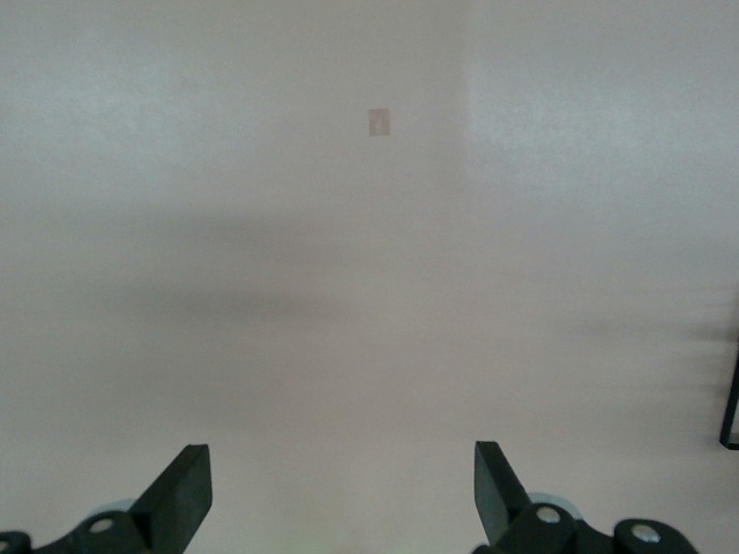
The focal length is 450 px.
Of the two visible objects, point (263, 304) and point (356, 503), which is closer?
point (263, 304)

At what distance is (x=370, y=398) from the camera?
60.2 centimetres

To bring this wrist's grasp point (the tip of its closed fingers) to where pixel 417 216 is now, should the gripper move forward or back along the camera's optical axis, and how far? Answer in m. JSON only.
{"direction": "forward", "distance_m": 0.375}

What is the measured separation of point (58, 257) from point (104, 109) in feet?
0.661

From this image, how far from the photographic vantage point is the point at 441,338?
0.576 metres

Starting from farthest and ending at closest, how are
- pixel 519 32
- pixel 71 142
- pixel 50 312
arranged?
pixel 50 312
pixel 71 142
pixel 519 32

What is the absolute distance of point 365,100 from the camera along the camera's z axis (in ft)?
1.670

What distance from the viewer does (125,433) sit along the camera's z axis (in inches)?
25.00

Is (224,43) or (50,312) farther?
(50,312)

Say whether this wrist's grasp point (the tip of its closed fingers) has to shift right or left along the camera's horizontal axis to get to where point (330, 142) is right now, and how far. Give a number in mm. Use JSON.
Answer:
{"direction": "left", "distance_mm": 39}

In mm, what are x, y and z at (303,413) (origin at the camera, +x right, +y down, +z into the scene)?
(-96, 181, 613)

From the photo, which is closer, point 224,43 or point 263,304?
point 224,43

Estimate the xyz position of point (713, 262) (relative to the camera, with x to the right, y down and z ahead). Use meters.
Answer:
(0.410, -0.023, 0.534)

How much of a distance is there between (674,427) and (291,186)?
0.589m

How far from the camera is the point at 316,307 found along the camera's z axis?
0.574m

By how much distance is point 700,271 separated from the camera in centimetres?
53.8

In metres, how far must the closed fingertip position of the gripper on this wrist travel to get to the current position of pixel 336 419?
0.467

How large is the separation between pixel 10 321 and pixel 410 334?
539mm

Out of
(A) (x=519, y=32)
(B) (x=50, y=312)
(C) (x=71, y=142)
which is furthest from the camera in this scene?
(B) (x=50, y=312)

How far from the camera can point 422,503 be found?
0.639 metres

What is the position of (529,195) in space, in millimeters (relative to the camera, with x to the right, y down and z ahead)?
(184, -102, 526)

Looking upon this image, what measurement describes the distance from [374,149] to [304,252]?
15.1 centimetres

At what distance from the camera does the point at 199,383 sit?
61.0cm

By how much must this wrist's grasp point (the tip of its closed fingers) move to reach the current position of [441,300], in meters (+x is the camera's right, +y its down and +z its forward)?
(0.096, -0.039, 0.399)

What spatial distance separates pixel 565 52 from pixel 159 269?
54.5 centimetres

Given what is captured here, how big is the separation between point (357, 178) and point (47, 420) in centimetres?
56.1

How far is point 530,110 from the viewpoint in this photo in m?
0.503
